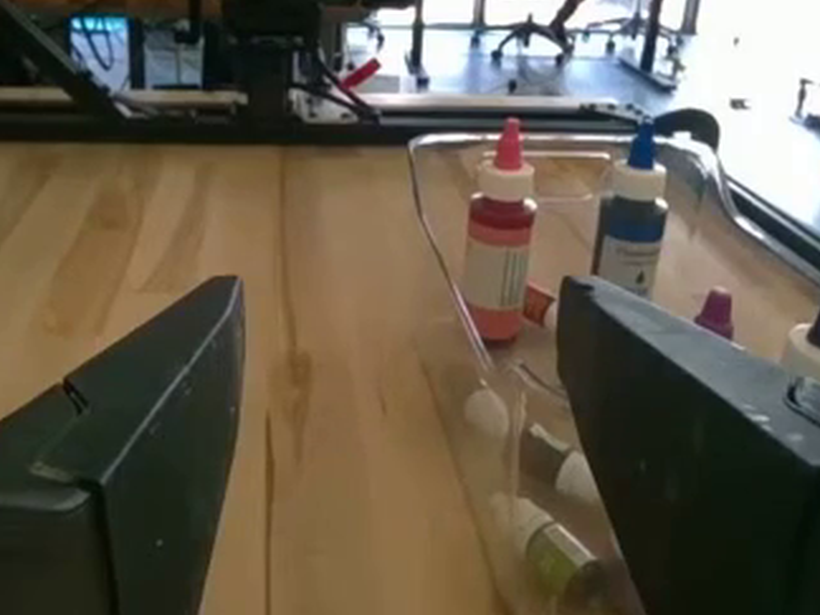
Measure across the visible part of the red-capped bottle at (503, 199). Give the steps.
Actual size ~ 12.1 cm
Opposite edges: (488, 343), (512, 119)
Size in the image = sqrt((512 - 488)**2 + (343 - 119)**2) = 225 px
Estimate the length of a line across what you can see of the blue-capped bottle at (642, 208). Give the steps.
Actual size ~ 3.3 cm
Opposite edges: (601, 202), (666, 212)
Size in the image = sqrt((666 - 601)**2 + (212 - 202)**2) = 66 px
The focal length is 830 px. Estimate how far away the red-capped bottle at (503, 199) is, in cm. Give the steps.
Distance = focal length * actual size / size in the image = 830 * 12.1 / 225 = 44.6 cm
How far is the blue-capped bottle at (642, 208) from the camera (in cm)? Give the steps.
Distance = focal length * actual size / size in the image = 830 * 3.3 / 66 = 41.5 cm
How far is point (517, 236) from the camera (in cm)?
42.6
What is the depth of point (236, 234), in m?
0.58
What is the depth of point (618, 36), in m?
4.53
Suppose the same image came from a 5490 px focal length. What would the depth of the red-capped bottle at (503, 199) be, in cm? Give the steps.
Distance = focal length * actual size / size in the image = 5490 * 12.1 / 225 = 295.2 cm
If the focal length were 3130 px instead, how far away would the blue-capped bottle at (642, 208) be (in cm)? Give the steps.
Distance = focal length * actual size / size in the image = 3130 * 3.3 / 66 = 156.5 cm
